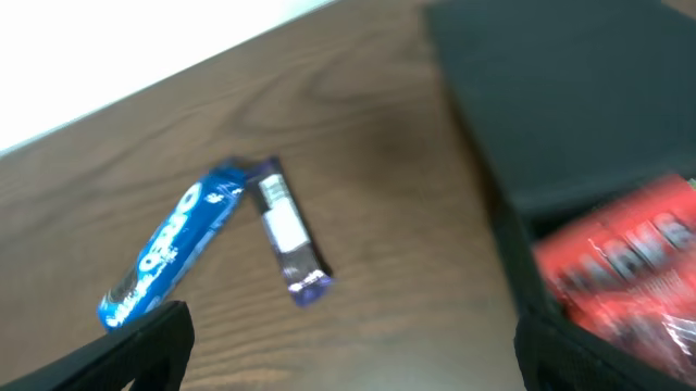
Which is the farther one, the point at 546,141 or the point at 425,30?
the point at 425,30

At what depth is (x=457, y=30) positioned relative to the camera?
35.2cm

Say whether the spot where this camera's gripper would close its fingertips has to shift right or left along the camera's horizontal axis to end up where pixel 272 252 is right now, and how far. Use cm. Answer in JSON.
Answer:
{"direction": "left", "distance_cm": 7.2}

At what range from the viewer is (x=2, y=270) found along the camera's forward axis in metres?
0.391

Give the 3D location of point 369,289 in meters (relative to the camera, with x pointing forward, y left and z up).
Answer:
(0.305, -0.016, -0.081)

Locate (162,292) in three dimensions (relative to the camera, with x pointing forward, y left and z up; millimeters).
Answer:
(317, 170, -88)

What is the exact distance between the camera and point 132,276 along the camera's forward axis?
310mm

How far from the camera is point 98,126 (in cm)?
41.9

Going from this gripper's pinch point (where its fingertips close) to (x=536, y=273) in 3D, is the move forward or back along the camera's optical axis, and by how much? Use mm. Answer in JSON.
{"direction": "forward", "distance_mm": 119}

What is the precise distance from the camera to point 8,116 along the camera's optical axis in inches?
16.23

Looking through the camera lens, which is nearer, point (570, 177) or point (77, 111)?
point (570, 177)

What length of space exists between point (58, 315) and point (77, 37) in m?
0.292

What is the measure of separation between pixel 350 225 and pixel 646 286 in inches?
8.39

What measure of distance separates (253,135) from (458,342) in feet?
0.904

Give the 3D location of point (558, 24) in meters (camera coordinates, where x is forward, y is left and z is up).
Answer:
(0.328, -0.195, 0.161)

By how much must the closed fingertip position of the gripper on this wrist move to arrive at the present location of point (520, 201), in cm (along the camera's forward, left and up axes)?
(12.6, -10.8, 3.0)

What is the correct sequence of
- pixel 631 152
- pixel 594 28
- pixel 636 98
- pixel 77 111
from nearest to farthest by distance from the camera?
pixel 631 152 < pixel 636 98 < pixel 594 28 < pixel 77 111

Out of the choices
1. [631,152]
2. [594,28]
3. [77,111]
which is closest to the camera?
[631,152]

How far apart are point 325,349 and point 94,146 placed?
0.358 metres

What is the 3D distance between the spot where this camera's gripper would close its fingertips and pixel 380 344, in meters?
0.217

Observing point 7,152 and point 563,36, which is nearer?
point 563,36

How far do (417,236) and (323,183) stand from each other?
0.101 m

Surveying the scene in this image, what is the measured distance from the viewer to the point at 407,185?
32.2cm

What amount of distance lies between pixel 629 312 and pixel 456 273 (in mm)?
116

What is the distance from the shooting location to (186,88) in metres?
0.406

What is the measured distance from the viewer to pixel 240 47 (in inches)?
15.96

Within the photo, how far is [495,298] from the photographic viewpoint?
283 mm
